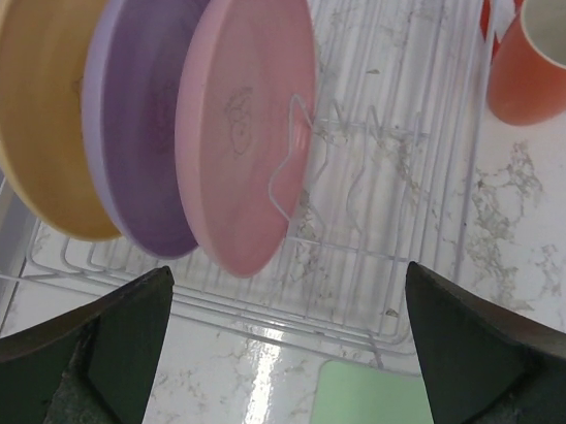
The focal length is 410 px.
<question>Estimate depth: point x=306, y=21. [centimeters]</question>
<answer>~30cm</answer>
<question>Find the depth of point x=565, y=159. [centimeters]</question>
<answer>~35cm</answer>
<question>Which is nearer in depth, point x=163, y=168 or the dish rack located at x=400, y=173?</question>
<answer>point x=163, y=168</answer>
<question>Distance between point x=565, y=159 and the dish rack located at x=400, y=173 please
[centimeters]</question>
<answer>~14cm</answer>
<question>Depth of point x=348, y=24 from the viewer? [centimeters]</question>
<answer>~41cm</answer>
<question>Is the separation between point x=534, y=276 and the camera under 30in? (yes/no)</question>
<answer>yes</answer>
